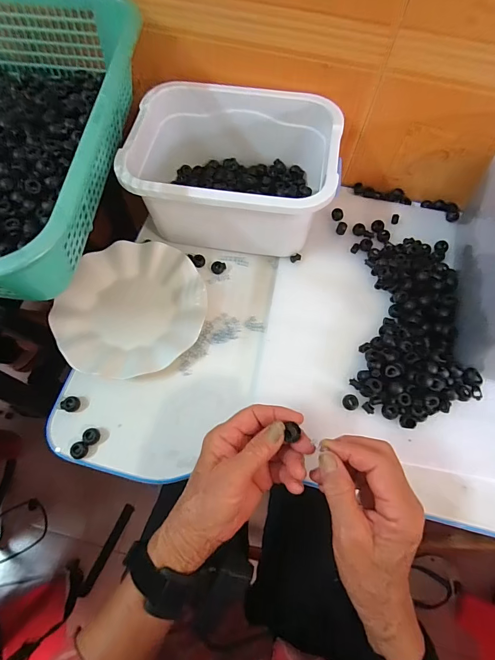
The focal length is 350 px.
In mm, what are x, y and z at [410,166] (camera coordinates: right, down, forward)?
(235, -235, 504)

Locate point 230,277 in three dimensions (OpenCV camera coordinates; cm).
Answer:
(-2.4, -7.1, 47.8)

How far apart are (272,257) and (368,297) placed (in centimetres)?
14.1

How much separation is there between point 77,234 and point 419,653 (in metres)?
0.444

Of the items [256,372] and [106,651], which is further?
[256,372]

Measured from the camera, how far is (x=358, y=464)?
279 millimetres

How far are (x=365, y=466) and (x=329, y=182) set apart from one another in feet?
0.955

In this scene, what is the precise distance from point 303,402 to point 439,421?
0.507 ft

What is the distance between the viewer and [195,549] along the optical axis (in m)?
0.290

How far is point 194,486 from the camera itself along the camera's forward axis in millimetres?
292

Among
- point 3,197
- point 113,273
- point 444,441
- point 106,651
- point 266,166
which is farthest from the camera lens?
point 266,166

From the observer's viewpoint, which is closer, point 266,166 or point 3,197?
point 3,197

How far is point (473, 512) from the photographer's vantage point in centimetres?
37.6

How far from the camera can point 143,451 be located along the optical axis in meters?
0.384

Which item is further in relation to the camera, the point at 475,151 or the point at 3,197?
the point at 475,151

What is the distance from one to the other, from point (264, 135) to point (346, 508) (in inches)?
18.72

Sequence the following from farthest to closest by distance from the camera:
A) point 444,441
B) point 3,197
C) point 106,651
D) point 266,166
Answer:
1. point 266,166
2. point 444,441
3. point 3,197
4. point 106,651

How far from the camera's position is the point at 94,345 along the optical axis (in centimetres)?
42.3

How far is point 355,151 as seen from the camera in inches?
19.77

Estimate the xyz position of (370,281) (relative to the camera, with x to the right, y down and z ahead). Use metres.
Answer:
(0.167, -0.066, 0.476)

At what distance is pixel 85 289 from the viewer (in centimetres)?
45.1

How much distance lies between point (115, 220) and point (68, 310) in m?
0.250

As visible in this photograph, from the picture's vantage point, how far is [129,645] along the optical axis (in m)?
0.275
